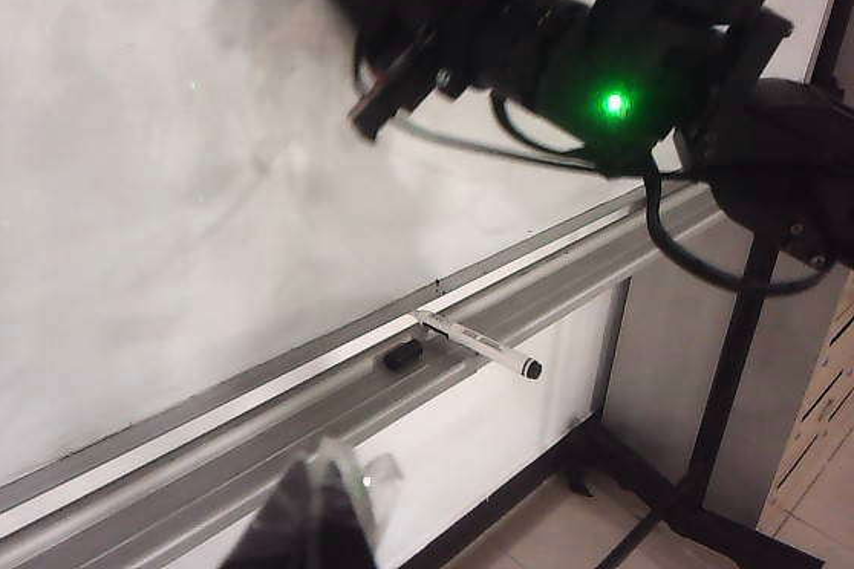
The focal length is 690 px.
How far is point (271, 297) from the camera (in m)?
0.492
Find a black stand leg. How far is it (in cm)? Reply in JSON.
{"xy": [732, 370], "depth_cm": 151.2}
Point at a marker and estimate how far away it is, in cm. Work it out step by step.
Position in the image: (478, 344)
Opposite edges: (414, 311), (541, 374)
Size in pixels = sqrt((541 - 414)^2 + (374 - 311)^2) = 142 px
Real size ≈ 12.0 cm
Depth = focal length * real size / size in pixels = 690 * 12.0 / 142 = 58.3 cm
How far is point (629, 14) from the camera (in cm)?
28.2
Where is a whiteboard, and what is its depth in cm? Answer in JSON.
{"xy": [91, 141], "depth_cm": 35.8}
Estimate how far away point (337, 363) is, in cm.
56.1
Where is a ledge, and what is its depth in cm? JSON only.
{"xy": [335, 392], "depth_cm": 54.2}
